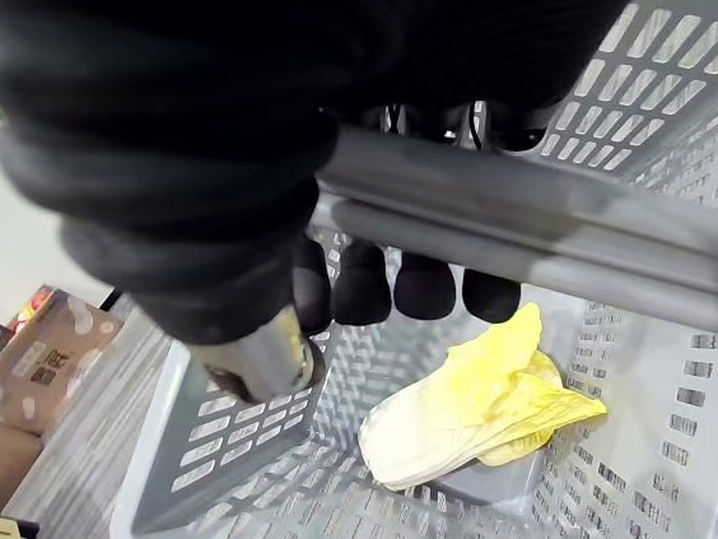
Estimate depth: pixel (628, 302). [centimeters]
9.9 cm
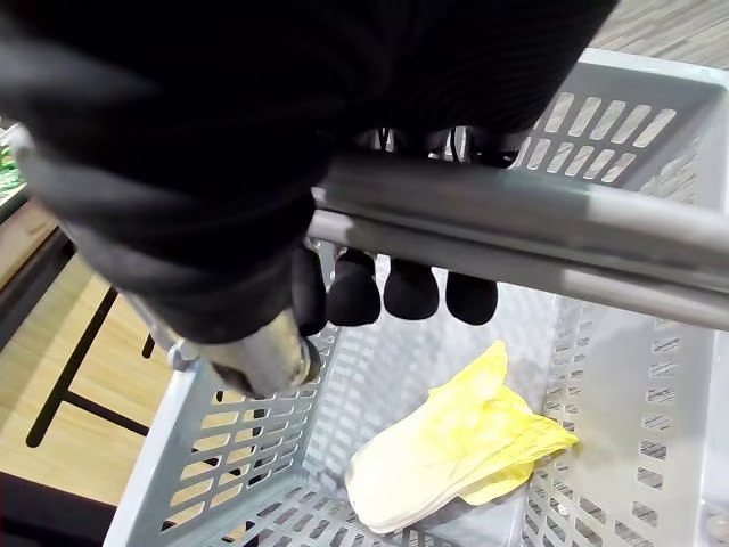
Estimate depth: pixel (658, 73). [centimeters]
19.7 cm
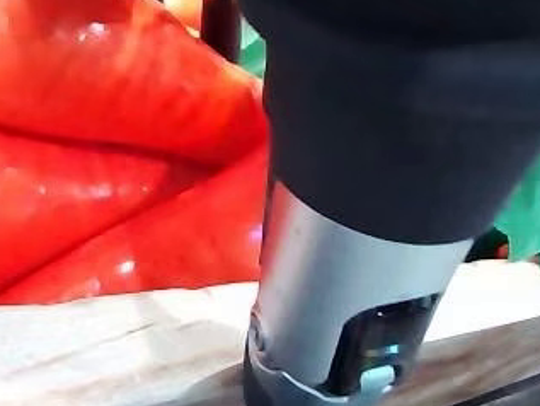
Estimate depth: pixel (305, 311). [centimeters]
7.4 cm
